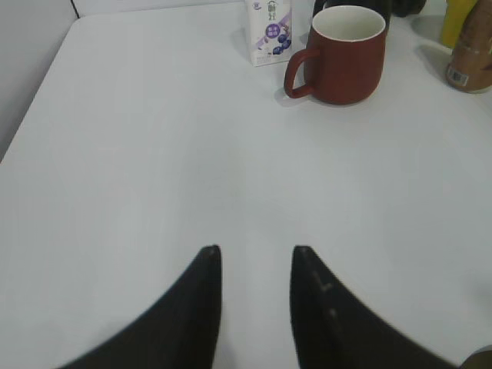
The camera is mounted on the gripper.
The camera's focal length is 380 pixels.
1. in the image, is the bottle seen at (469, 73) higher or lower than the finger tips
higher
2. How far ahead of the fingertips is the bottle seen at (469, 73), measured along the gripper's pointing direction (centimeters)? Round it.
34 centimeters
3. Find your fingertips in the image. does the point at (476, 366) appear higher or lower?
lower
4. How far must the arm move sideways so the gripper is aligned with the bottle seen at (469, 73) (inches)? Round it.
right: 10 inches
